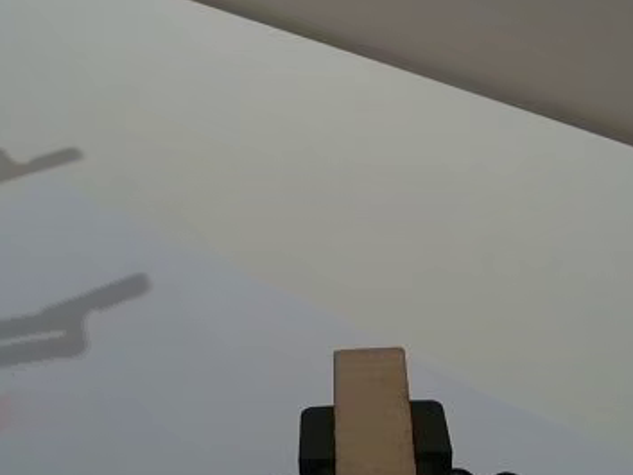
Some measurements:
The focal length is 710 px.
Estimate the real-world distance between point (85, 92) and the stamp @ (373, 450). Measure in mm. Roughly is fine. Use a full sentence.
As the crow flies, point (85, 92) to the stamp @ (373, 450) is 265 millimetres.

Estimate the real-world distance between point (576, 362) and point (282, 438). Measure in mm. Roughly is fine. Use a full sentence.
As the crow flies, point (576, 362) to point (282, 438) is 108 millimetres.

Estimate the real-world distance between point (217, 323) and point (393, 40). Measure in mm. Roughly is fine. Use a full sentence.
As the crow flies, point (217, 323) to point (393, 40) is 209 millimetres.

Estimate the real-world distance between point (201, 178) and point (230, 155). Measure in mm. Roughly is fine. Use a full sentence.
As the crow flies, point (201, 178) to point (230, 155) is 20 millimetres.

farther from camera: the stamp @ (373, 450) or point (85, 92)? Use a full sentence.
Depth comparison of the stamp @ (373, 450) and point (85, 92): the farther is point (85, 92).

